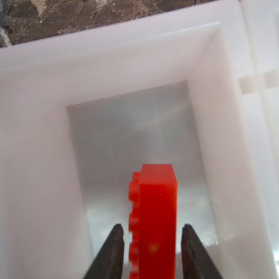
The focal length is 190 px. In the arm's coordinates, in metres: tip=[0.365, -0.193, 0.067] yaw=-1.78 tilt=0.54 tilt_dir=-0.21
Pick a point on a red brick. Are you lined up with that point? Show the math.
Red brick: at (155, 206)
Spot straight below the gripper: (150, 237)
Offset right in the picture ≈ 0.003 m
Offset up in the picture ≈ 0.016 m
Picture right, in the arm's axes = (cos(yaw), sin(yaw)) = (cos(-1.78), sin(-1.78)) = (-0.208, -0.978)
Picture up, in the arm's axes = (-sin(yaw), cos(yaw)) = (0.978, -0.208)
Move = offset right · picture right + offset up · picture up = 0.003 · (-0.208, -0.978) + 0.016 · (0.978, -0.208) = (0.015, -0.006) m
Goal = tip + move = (0.365, -0.193) + (0.015, -0.006) = (0.380, -0.199) m
Distance to move = √(0.015² + (-0.006)²) = 0.016 m
Lined up (within 0.02 m)? 0.016 < 0.02, so yes
